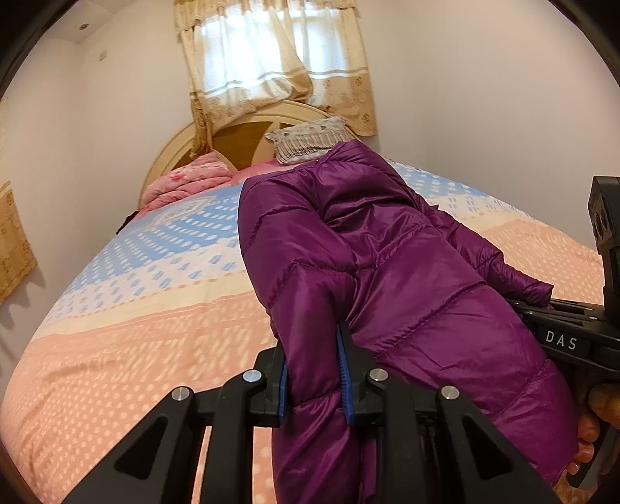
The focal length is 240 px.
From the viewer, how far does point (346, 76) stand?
1392 millimetres

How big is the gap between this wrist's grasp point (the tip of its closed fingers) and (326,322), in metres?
0.030

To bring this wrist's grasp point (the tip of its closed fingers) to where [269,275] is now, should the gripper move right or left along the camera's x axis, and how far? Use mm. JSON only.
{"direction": "left", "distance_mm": 23}

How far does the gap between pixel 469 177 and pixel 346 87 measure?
1.142m

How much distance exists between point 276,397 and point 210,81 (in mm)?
1918

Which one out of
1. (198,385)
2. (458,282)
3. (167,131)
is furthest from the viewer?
(167,131)

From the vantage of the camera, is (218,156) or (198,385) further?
(218,156)

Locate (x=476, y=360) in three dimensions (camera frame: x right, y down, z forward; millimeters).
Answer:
(71, 41, 80)

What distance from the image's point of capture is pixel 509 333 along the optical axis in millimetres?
81

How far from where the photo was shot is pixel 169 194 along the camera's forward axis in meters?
1.141

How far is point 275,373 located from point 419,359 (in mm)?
62

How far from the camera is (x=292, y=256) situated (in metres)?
0.125

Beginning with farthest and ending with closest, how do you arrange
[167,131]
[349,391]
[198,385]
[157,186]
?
[167,131] → [157,186] → [198,385] → [349,391]

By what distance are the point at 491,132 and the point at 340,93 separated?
3.729 feet

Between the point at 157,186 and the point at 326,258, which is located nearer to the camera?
the point at 326,258

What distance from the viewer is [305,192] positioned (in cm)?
17.2

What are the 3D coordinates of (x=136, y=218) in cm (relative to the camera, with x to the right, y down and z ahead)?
(-103.2, -28.1, 110.9)

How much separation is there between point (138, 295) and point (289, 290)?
0.448 metres

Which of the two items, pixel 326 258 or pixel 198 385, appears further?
pixel 198 385

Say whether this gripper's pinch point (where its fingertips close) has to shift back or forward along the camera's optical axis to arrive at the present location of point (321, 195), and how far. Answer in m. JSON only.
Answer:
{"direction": "forward", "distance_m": 0.041}

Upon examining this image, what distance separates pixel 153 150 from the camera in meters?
1.380

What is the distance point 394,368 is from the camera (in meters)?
0.096

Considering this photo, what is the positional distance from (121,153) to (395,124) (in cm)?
226.2

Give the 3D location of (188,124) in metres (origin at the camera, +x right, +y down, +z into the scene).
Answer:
(-0.912, -1.044, 1.357)

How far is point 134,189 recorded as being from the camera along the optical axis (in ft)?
4.856

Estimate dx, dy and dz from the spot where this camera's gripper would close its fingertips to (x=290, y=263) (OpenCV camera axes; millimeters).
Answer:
(-11, -36, -9)

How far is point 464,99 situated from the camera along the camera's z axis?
1.056 m
